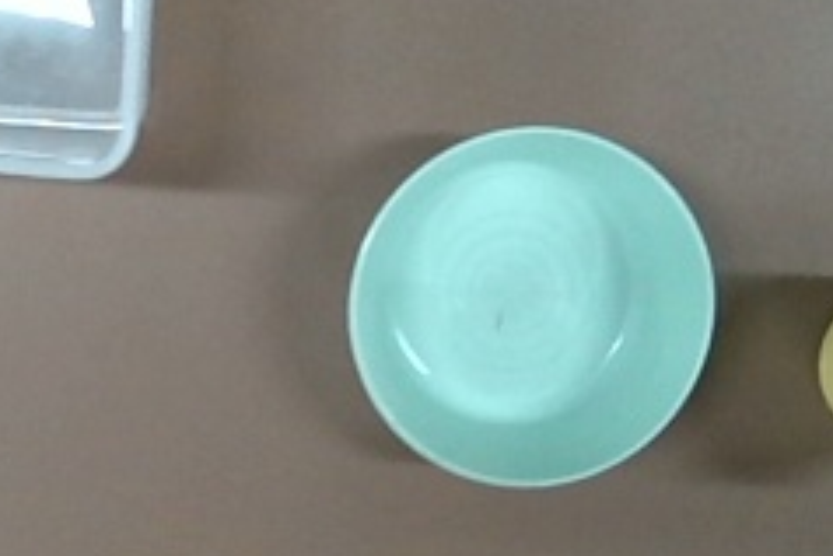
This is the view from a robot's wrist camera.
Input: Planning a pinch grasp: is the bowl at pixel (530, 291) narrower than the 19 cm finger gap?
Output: yep
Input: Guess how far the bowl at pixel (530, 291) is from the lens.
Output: The camera is 48.9 cm from the bowl at pixel (530, 291).
